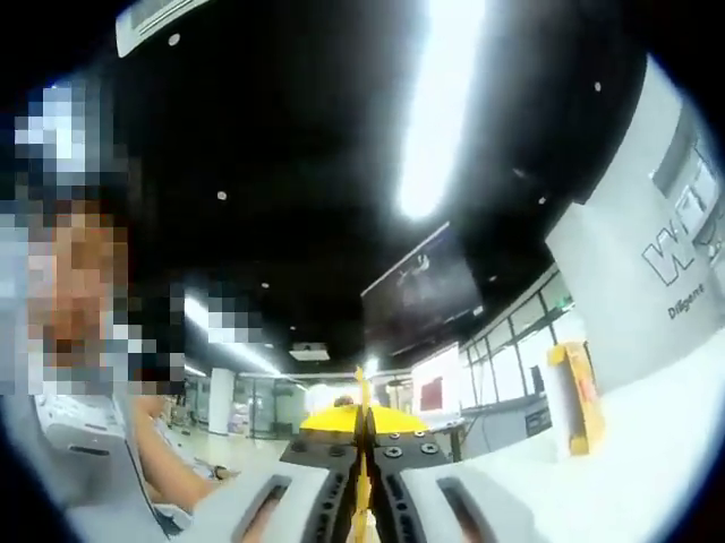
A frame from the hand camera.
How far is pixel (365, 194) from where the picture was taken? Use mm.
2128 millimetres

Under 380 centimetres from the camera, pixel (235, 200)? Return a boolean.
true

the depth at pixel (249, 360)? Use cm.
506.1 centimetres

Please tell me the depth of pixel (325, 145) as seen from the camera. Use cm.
168.2 centimetres

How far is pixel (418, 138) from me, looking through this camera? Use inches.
57.1 inches

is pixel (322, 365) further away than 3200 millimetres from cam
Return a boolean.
true

